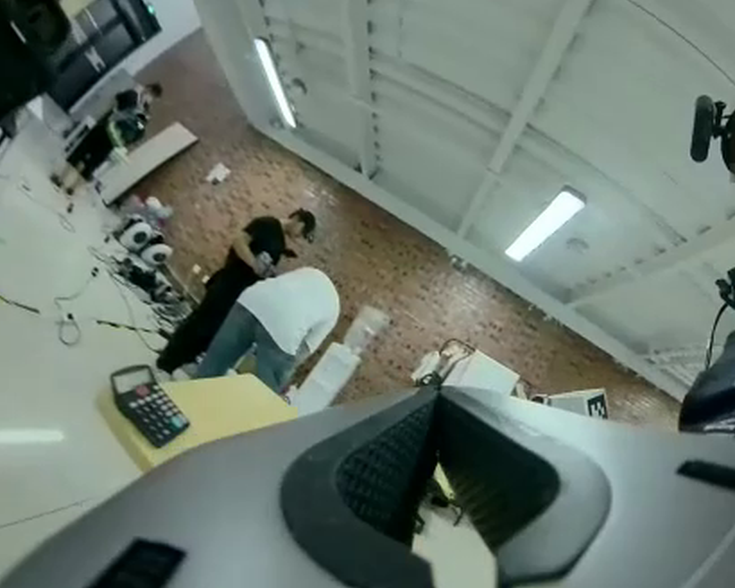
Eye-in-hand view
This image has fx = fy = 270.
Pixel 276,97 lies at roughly 106.6 in from the camera.
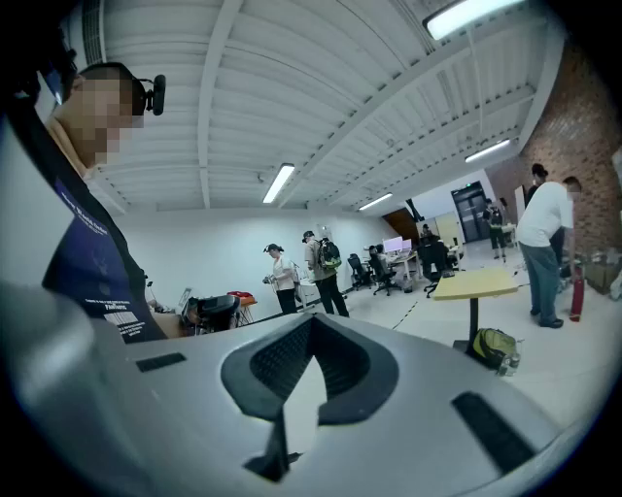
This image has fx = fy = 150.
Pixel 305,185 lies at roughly 136.3 in from the camera.
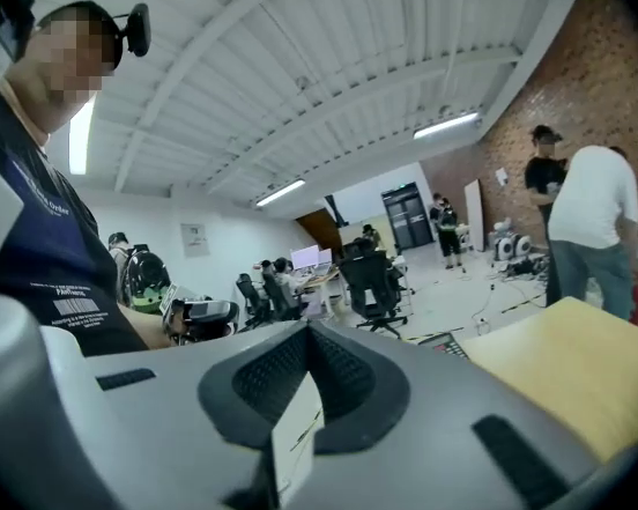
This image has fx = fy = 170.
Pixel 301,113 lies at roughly 74.4 in from the camera.
